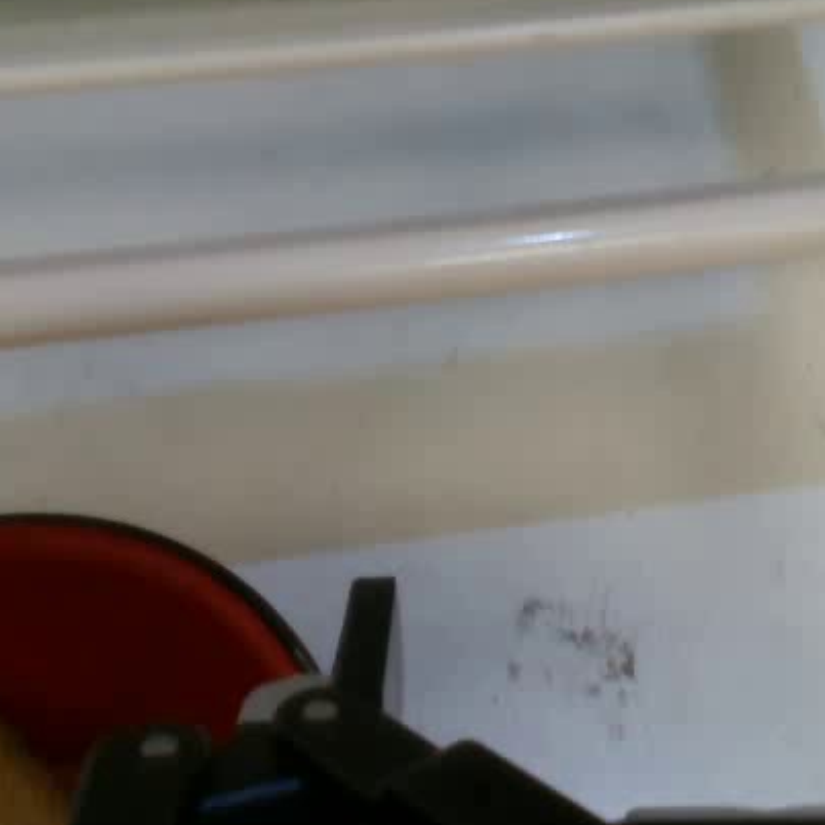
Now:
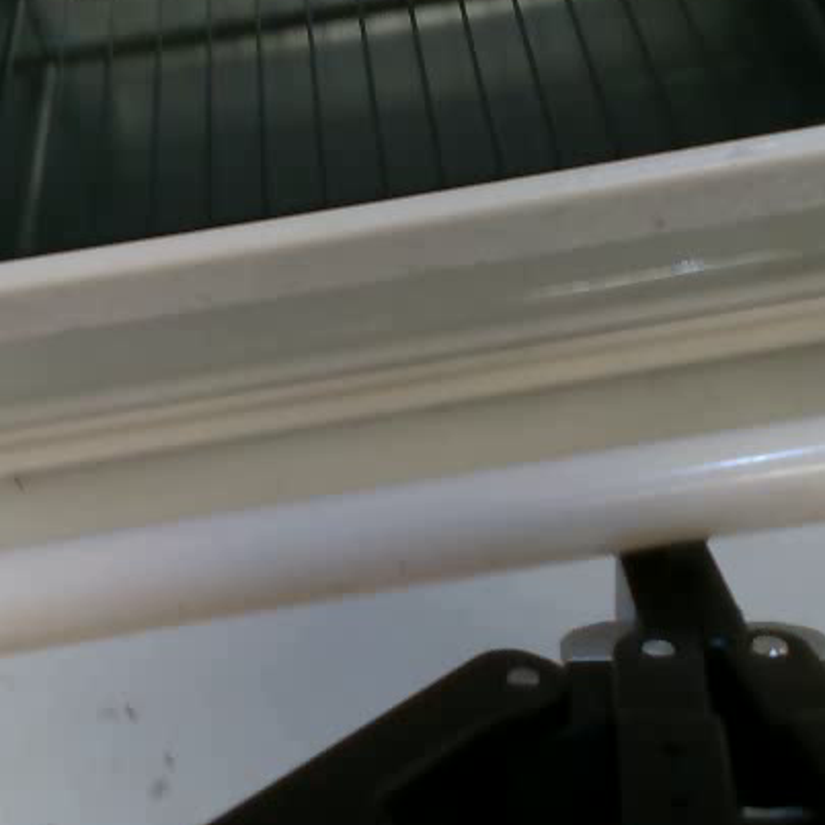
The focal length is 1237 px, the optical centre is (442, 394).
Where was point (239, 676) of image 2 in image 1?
[30, 133]
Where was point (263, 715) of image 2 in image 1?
[55, 166]
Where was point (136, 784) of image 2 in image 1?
out of view
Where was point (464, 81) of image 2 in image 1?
out of view
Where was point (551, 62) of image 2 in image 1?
out of view
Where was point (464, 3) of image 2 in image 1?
out of view
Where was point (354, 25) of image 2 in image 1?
out of view
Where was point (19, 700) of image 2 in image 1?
out of view
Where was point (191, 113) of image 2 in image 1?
out of view
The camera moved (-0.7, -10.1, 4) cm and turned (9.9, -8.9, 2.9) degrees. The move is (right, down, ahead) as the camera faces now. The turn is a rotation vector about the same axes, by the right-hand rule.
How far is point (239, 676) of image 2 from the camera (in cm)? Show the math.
In image 1: (30, 133)
Lens distortion: small
Without the rotation = (30, 133) rotated by (-9.9, 8.9, -2.9) degrees = (234, 372)
Shift in y = 372 - 676 = -304 px
Pixels from centre = 372 - 394 = -22 px
Depth = (focal length × move down - pixels from centre × move ahead) / shift = (1237 × (-10.1) - (-22) × 4) / (-304) = (-12493.7 - (-88)) / (-304) = -12405.7 / (-304) = 40.8 cm
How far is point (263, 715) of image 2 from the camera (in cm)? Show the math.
In image 1: (55, 166)
Lens distortion: small
Without the rotation = (55, 166) rotated by (-9.9, 8.9, -2.9) degrees = (257, 401)
Shift in y = 401 - 715 = -314 px
Pixels from centre = 401 - 394 = 7 px
Depth = (focal length × move down - pixels from centre × move ahead) / shift = (1237 × (-10.1) - 7 × 4) / (-314) = (-12493.7 - 28) / (-314) = -12521.7 / (-314) = 39.9 cm
